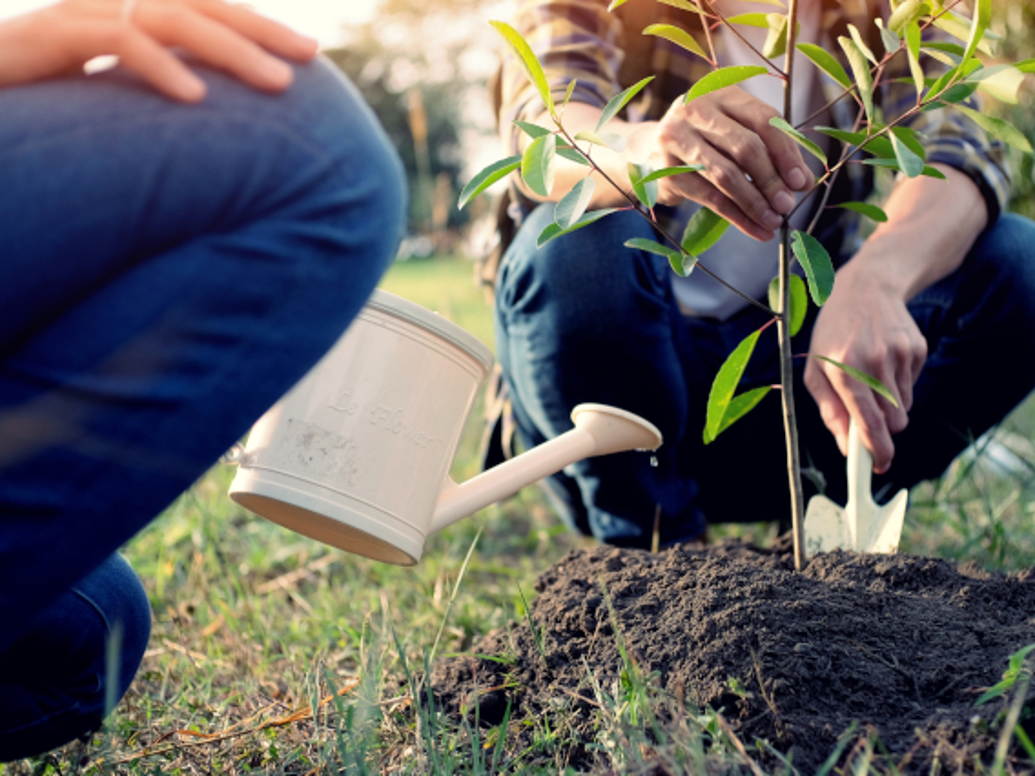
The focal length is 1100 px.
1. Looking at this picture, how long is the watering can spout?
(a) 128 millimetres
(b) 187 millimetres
b
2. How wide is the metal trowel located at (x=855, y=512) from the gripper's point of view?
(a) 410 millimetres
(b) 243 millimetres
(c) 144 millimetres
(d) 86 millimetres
d
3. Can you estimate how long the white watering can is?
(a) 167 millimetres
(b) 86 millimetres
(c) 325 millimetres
c
